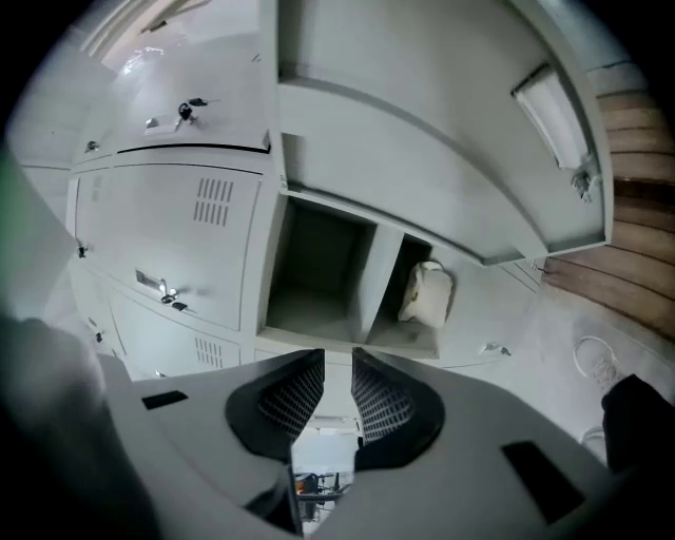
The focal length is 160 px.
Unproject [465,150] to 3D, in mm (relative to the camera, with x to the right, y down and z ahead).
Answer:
(101, -98, 89)

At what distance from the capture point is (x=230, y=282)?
217 millimetres

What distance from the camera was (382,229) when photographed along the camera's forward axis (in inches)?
13.96

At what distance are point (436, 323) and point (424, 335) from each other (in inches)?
1.97

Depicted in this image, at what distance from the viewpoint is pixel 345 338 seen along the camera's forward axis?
0.33 meters

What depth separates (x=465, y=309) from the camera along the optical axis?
0.983ft

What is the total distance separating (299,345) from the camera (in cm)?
26.1

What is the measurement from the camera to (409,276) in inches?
18.22

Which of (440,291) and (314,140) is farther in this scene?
(440,291)

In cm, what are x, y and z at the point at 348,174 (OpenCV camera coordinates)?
(1.0, -10.8, 15.9)

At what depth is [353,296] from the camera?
17.44 inches

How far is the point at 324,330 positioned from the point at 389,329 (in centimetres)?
18.7

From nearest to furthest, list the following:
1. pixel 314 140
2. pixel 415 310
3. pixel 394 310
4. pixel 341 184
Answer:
pixel 314 140
pixel 341 184
pixel 415 310
pixel 394 310

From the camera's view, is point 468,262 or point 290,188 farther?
point 468,262

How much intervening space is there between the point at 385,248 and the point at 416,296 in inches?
7.35

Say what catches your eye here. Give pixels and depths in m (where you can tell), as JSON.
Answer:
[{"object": "grey lockers", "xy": [191, 244]}, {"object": "open door", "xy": [443, 159], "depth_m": 0.100}, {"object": "white bag", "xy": [427, 294], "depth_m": 0.380}]

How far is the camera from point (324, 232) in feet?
1.94

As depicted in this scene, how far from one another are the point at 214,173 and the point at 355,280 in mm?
406
